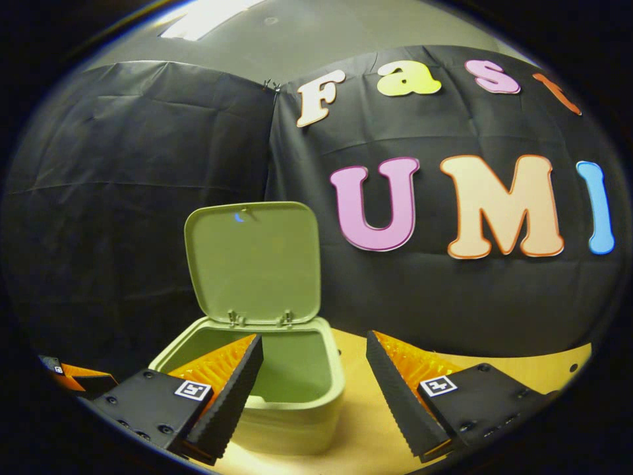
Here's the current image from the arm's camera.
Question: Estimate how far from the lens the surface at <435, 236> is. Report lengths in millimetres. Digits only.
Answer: 516

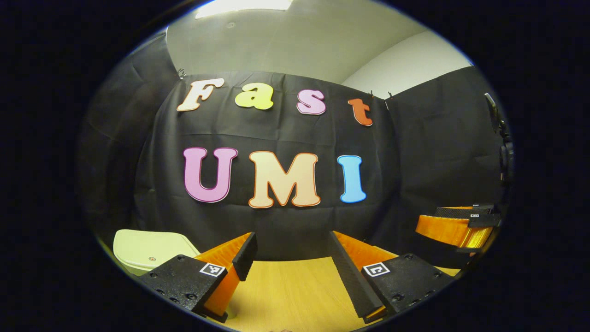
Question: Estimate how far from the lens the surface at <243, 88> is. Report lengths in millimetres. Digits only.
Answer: 742

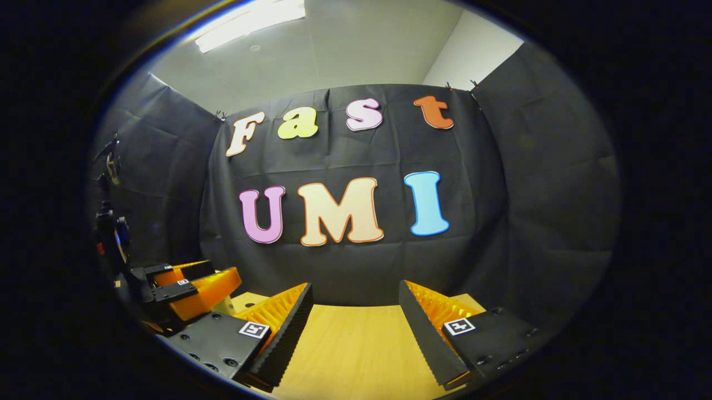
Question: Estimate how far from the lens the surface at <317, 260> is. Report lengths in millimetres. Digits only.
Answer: 728

